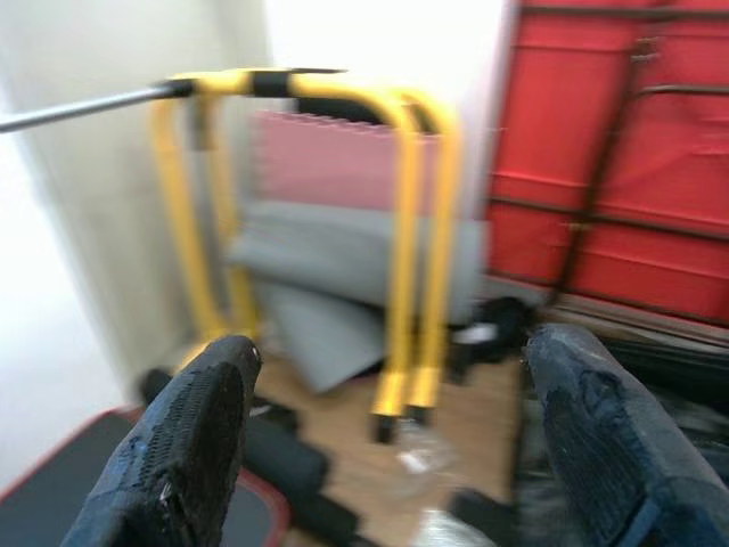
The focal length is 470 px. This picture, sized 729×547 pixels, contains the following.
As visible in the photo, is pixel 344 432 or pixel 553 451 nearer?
pixel 553 451

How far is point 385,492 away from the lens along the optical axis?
2.941 feet

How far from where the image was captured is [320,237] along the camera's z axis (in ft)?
3.268

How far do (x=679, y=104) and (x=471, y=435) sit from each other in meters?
0.778

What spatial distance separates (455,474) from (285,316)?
486mm

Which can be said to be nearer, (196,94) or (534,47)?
(196,94)

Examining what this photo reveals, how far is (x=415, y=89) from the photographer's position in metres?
0.789

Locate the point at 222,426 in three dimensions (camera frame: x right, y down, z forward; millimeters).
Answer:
(-25, 27, 79)

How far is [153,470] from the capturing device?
0.206ft

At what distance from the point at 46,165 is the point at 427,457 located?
2.838 feet

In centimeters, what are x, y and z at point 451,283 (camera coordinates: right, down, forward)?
(18.1, 2.5, 101.1)

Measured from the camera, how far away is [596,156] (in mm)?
945

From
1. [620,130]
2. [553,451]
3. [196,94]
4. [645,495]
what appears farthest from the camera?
[620,130]

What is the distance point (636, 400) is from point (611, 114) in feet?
3.242

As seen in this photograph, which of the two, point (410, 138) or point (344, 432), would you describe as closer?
point (410, 138)

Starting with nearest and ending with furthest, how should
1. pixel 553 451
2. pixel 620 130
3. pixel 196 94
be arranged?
1. pixel 553 451
2. pixel 196 94
3. pixel 620 130

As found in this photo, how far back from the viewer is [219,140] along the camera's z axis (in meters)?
0.910

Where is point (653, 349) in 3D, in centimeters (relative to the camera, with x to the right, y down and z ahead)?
(52.0, 14.2, 84.0)

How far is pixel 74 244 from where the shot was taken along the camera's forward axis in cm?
81.3

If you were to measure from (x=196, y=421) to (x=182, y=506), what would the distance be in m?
0.012

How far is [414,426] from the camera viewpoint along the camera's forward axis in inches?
39.06

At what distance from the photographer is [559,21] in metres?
0.871

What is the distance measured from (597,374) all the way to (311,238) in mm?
935
